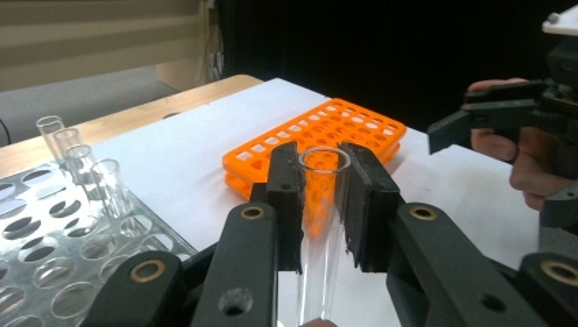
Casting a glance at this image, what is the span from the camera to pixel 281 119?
494 millimetres

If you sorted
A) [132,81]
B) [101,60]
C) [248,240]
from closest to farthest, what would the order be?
[248,240], [101,60], [132,81]

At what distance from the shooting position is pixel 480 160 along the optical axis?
1.484 ft

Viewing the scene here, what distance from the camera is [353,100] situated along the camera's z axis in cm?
123.9

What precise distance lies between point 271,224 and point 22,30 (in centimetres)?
157.8

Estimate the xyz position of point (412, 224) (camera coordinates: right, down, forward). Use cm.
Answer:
(2.9, 1.4, 7.0)

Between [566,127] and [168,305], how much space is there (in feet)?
0.898

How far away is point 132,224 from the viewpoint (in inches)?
7.74

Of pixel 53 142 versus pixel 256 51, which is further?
pixel 256 51

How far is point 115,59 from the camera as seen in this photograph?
4.747ft

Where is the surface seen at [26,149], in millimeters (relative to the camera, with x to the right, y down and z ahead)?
(-349, -19, 391)

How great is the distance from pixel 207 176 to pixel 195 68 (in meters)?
1.674

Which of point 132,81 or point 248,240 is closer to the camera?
point 248,240

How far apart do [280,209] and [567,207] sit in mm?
203

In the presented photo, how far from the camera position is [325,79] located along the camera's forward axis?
1.297 m

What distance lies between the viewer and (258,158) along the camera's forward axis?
316mm

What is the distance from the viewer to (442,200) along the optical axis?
367mm
